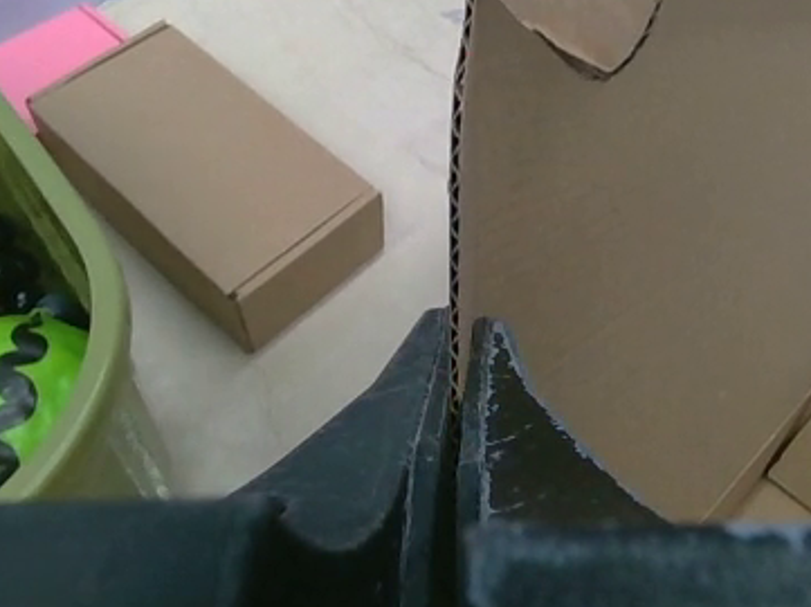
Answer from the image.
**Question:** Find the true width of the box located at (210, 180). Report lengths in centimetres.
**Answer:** Best guess: 9.9 cm.

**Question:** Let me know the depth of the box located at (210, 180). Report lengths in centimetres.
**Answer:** 43.8 cm, roughly.

